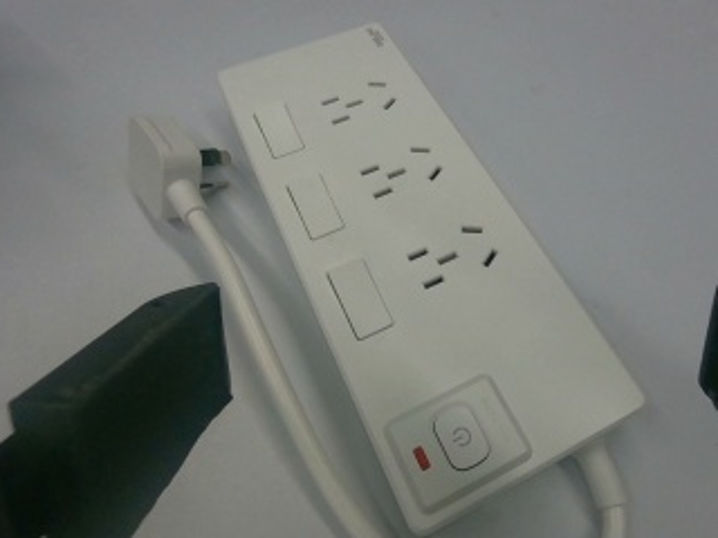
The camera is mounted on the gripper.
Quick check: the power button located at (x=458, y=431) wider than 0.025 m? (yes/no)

No

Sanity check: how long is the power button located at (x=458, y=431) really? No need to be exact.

About 0.02 m

